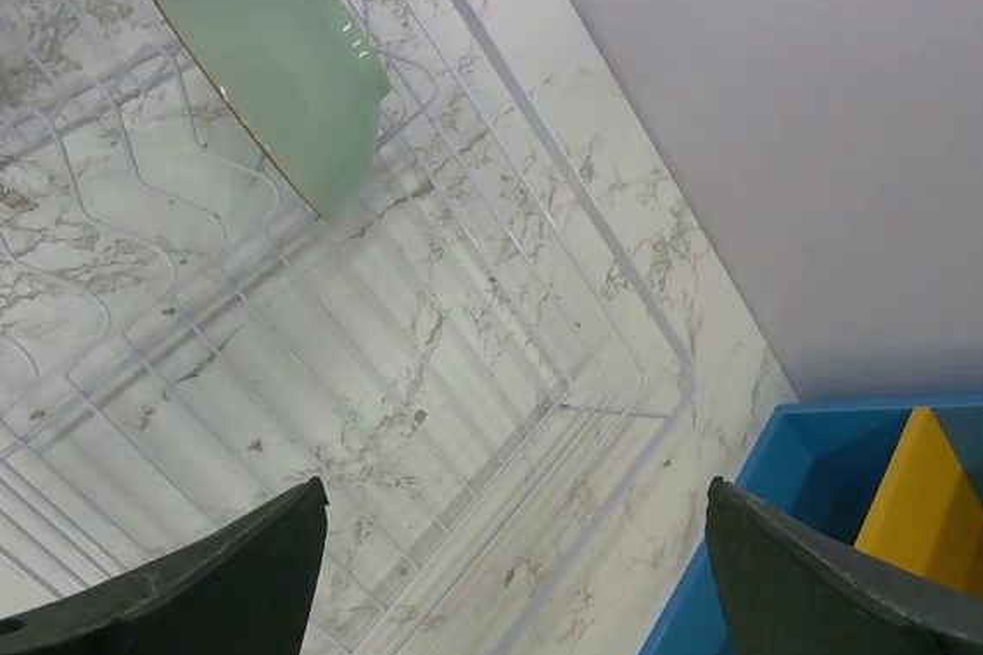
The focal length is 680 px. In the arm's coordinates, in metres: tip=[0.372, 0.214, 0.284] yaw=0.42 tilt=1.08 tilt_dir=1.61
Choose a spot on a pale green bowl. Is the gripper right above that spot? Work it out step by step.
Pale green bowl: pixel (292, 66)
Going straight down, the gripper lands at: (237, 484)
Gap right in the image ~ -0.012 m (measured parallel to the ground, though from here the point appears right of the landing spot)
Gap up in the image ~ 0.172 m
Image right, in the arm's axes = (cos(yaw), sin(yaw)) = (cos(0.42), sin(0.42)) = (0.913, 0.408)
Image up, in the arm's axes = (-sin(yaw), cos(yaw)) = (-0.408, 0.913)
Move = gap right * image right + gap up * image up = -0.012 * (0.913, 0.408) + 0.172 * (-0.408, 0.913) = (-0.081, 0.152) m
Target = tip + move = (0.372, 0.214) + (-0.081, 0.152) = (0.291, 0.366) m
Distance to move = sqrt((-0.081)**2 + 0.152**2) = 0.172 m
Lined up (within 0.02 m)? 0.172 >= 0.02, so no
